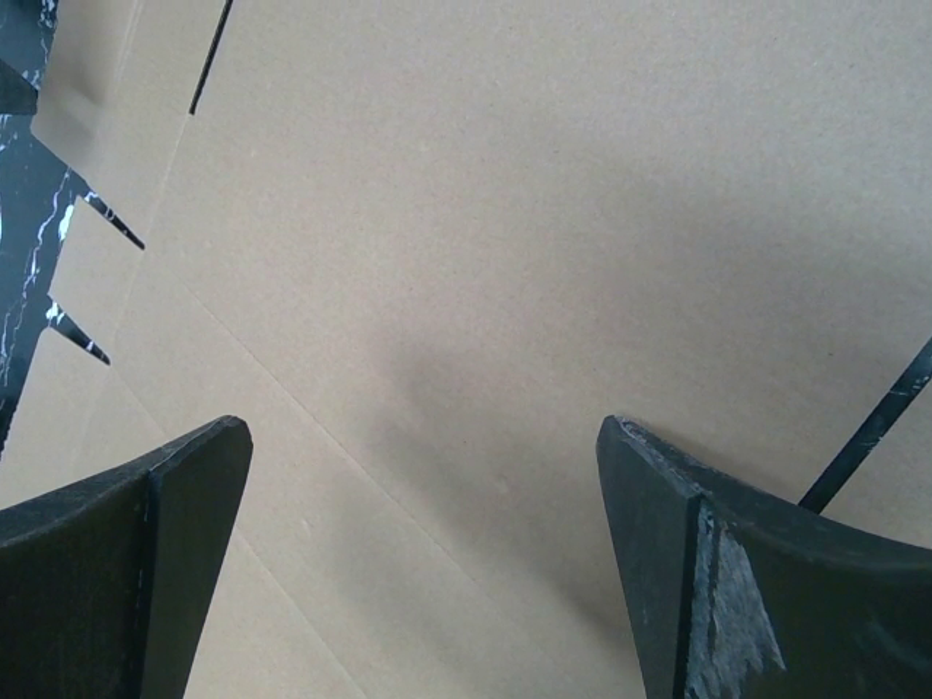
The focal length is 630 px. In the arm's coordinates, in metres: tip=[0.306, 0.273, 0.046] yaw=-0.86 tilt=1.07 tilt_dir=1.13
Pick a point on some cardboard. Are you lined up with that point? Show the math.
Cardboard: pixel (517, 219)
Spot straight below the gripper: (489, 424)
Error right in the image ≈ 0.011 m
Error up in the image ≈ 0.055 m
Image right, in the arm's axes = (cos(yaw), sin(yaw)) = (cos(-0.86), sin(-0.86)) = (0.652, -0.758)
Image up, in the arm's axes = (-sin(yaw), cos(yaw)) = (0.758, 0.652)
Move = error right * image right + error up * image up = 0.011 * (0.652, -0.758) + 0.055 * (0.758, 0.652) = (0.049, 0.028) m
Goal = tip + move = (0.306, 0.273) + (0.049, 0.028) = (0.355, 0.301) m
Length of the move = sqrt(0.049^2 + 0.028^2) = 0.056 m
Lined up (within 0.02 m)? 0.056 >= 0.02, so no
